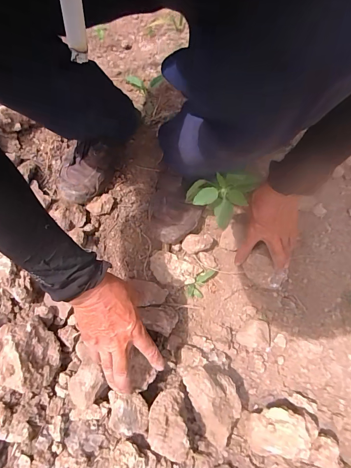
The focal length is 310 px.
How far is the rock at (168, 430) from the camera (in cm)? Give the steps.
Edges: (167, 388), (175, 462)
True span ≈ 9.9 cm
Span in pixels = √((175 − 167)² + (462 − 388)²) = 74 px
Distance = focal length × true span ÷ span in pixels = 310 × 9.9 ÷ 74 = 41.5 cm
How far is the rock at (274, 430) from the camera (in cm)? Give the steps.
Edges: (245, 437), (312, 437)
True span ≈ 9.7 cm
Span in pixels = 312 − 245 = 67 px
Distance = focal length × true span ÷ span in pixels = 310 × 9.7 ÷ 67 = 44.9 cm
